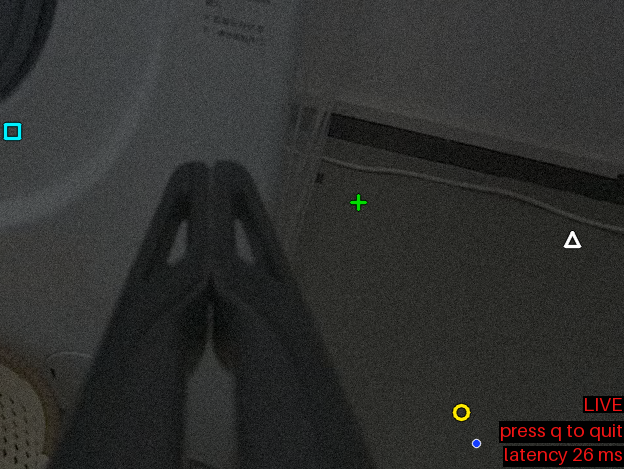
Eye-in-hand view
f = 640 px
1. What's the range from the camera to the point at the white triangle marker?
34.5 in
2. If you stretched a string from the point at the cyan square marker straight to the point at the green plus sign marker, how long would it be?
21.3 in
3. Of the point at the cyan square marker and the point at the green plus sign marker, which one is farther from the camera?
the point at the green plus sign marker
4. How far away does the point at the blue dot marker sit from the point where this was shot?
26.9 in
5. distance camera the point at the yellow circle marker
27.7 in
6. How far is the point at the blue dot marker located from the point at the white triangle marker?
12.8 in
